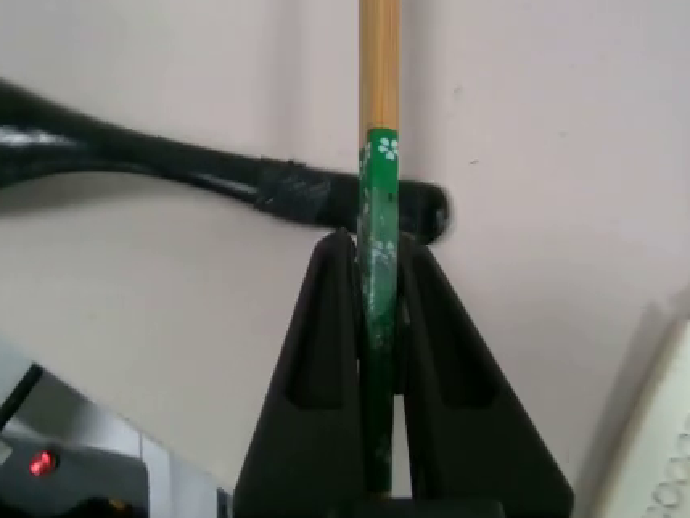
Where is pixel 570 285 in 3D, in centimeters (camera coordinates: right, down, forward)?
(7.0, 0.8, 16.4)

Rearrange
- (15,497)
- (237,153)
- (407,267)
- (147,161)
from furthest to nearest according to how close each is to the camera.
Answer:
(15,497) → (237,153) → (147,161) → (407,267)

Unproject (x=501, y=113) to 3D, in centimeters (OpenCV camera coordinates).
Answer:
(5.1, -4.8, 17.3)

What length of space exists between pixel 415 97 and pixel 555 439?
0.115m

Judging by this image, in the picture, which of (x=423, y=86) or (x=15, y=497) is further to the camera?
(x=15, y=497)

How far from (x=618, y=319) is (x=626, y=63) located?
0.090 meters

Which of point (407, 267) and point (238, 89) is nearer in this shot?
point (407, 267)

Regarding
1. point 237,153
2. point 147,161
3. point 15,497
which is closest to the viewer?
point 147,161

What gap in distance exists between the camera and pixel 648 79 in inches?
7.19

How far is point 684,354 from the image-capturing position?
0.511 ft

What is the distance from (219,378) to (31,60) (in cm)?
11.5

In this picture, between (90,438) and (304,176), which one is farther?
(90,438)

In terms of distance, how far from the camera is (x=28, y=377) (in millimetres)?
520

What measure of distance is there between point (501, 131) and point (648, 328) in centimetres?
7.8

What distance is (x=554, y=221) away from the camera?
0.167m

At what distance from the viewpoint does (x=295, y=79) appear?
0.549 feet

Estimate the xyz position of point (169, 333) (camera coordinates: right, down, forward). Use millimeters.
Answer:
(-51, 22, 147)

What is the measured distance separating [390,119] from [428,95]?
71mm

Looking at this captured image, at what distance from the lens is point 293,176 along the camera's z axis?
14.9 cm

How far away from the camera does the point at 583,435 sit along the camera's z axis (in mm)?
155

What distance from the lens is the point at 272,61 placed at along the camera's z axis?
0.550 ft

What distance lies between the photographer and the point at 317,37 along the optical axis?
0.562 ft

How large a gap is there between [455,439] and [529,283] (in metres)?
0.098
